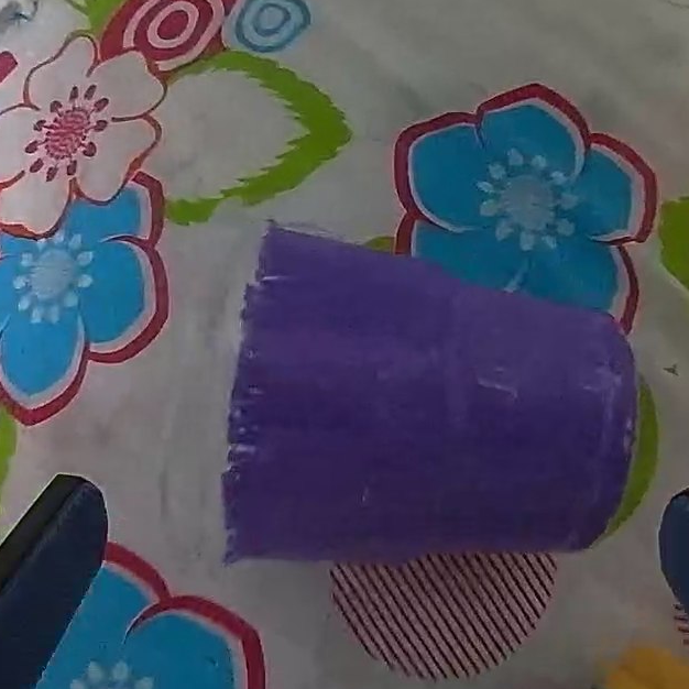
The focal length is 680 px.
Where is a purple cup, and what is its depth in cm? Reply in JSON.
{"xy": [428, 414], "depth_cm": 10.8}
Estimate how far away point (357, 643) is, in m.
0.149
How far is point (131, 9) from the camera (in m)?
0.224
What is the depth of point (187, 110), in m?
0.205
